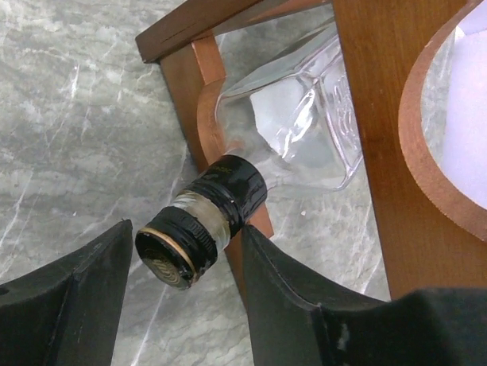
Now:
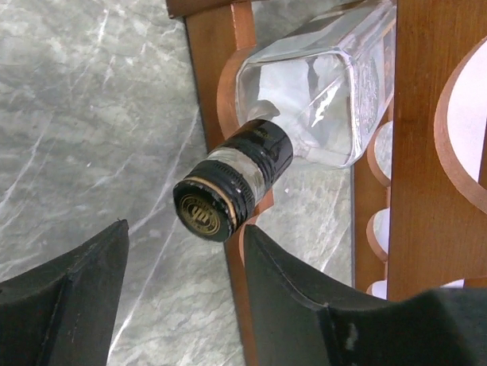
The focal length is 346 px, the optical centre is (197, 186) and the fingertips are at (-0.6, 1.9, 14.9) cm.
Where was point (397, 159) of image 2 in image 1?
[373, 181]
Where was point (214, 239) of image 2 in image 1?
[181, 283]
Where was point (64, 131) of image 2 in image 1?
[46, 185]
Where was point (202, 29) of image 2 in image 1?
[174, 69]
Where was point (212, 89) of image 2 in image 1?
[193, 124]
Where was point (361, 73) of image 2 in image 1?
[333, 91]
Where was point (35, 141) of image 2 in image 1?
[17, 198]
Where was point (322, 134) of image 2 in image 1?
[304, 159]
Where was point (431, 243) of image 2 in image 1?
[429, 273]
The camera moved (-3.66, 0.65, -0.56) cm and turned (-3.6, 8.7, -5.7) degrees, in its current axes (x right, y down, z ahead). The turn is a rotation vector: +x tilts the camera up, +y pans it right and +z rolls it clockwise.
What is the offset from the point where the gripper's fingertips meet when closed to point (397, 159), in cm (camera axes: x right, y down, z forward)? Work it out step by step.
Match in image 1: (373, 181)
Lens distortion: small
Without the rotation = (373, 181) rotated by (3.6, -8.7, 5.7) degrees = (312, 174)
Shift in x = 312 - 397 = -85 px
Pixels from centre = 312 - 197 = 115 px
Depth = (focal length · move right - pixels from centre · move ahead) / shift = (346 · (-3.66) - 115 · (-0.56)) / (-85) = (-1266.36 - (-64.4)) / (-85) = -1201.96 / (-85) = 14.1 cm
Right of the camera = (x - centre x) · depth / focal length = (397 - 197) · 14.1 / 346 = 8.2 cm
Down from the camera = (y - centre y) · depth / focal length = (159 - 186) · 14.1 / 346 = -1.1 cm
Offset = (right, down, depth) - fingertips = (8.2, -1.1, 14.1) - (-0.6, 1.9, 14.9) = (8.8, -3.0, -0.8) cm
Would closing now pinch that exact spot? no
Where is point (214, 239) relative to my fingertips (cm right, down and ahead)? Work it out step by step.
Match in image 1: (181, 283)
Lens distortion: small
Without the rotation = (181, 283) rotated by (3.6, -8.7, 5.7) degrees = (120, 257)
Shift in x = 120 - 214 = -94 px
Pixels from centre = 120 - 197 = -77 px
Depth = (focal length · move right - pixels from centre · move ahead) / shift = (346 · (-3.66) - (-77) · (-0.56)) / (-94) = (-1266.36 - 43.12) / (-94) = -1309.48 / (-94) = 13.9 cm
Right of the camera = (x - centre x) · depth / focal length = (214 - 197) · 13.9 / 346 = 0.7 cm
Down from the camera = (y - centre y) · depth / focal length = (239 - 186) · 13.9 / 346 = 2.1 cm
Offset = (right, down, depth) - fingertips = (0.7, 2.1, 13.9) - (-0.6, 1.9, 14.9) = (1.3, 0.2, -1.0) cm
Would closing now pinch that exact spot? yes
